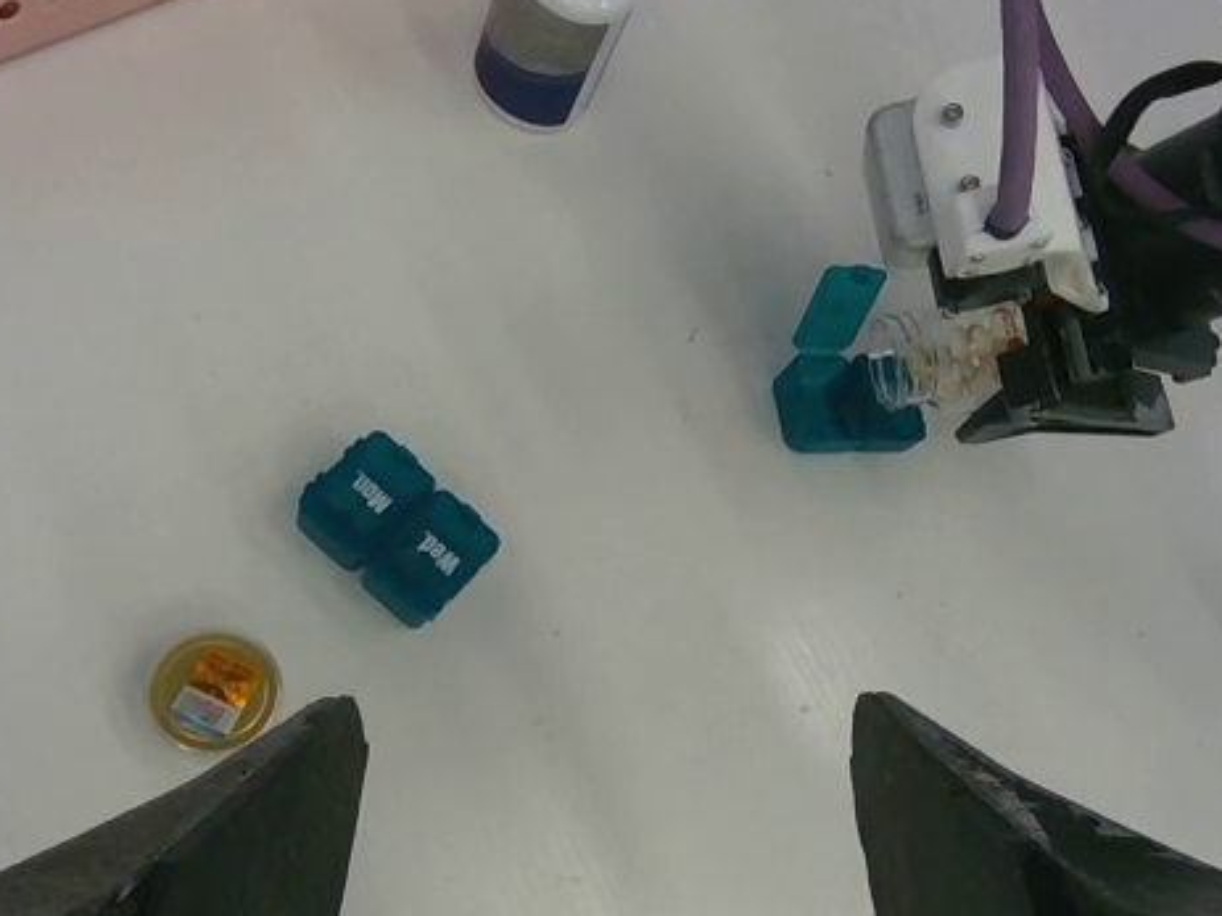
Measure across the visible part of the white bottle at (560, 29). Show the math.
Physical size ≈ 5.0 cm
Opposite edges: (488, 7), (614, 46)
Apparent size = sqrt((614 - 488)^2 + (46 - 7)^2) = 132 px
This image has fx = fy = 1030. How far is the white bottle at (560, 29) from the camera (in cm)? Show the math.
Distance = focal length * physical size / apparent size = 1030 * 5.0 / 132 = 39.0 cm
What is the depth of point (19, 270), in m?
0.34
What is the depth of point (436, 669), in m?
0.34
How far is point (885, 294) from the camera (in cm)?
47.1
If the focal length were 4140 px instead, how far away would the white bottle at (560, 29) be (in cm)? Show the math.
Distance = focal length * physical size / apparent size = 4140 * 5.0 / 132 = 156.8 cm
